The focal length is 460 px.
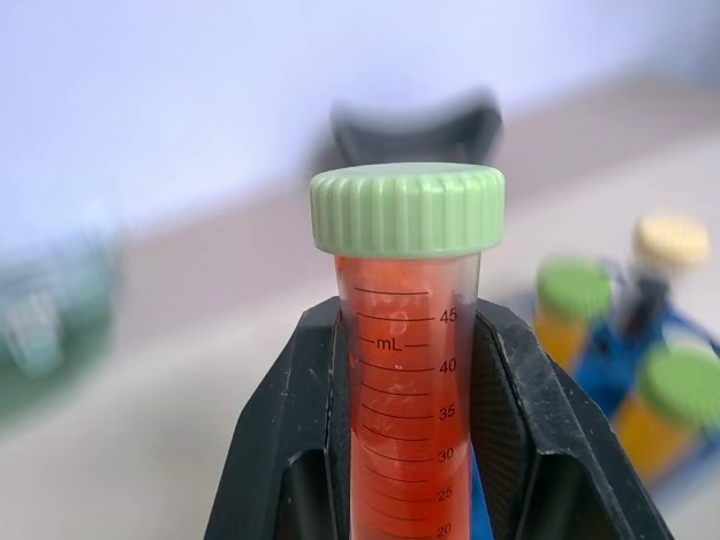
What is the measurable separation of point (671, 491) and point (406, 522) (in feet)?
0.814

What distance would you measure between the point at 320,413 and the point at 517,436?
2.7 cm

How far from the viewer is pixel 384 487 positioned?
0.091 metres

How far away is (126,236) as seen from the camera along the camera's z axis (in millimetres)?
500

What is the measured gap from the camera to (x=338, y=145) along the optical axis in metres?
0.519

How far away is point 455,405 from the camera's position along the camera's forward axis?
8.6 cm

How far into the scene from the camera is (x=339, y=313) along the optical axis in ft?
0.298

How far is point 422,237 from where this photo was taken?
0.234ft

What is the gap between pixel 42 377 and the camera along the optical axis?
0.361 meters

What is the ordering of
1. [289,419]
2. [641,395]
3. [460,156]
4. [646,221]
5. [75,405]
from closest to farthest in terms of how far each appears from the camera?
[289,419], [641,395], [646,221], [75,405], [460,156]

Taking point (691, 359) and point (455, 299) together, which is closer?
point (455, 299)

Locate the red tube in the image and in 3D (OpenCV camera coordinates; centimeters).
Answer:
(410,375), at (0.9, 1.9, 8.1)

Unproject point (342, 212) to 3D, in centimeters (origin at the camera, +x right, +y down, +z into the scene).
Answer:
(-0.3, -1.0, 7.5)

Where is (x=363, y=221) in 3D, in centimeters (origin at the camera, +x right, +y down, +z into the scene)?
(0.1, -0.8, 7.3)

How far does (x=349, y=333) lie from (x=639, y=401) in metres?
0.156

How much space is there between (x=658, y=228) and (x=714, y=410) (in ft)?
0.364

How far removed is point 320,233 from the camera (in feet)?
0.265

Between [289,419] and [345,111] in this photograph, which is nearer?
[289,419]
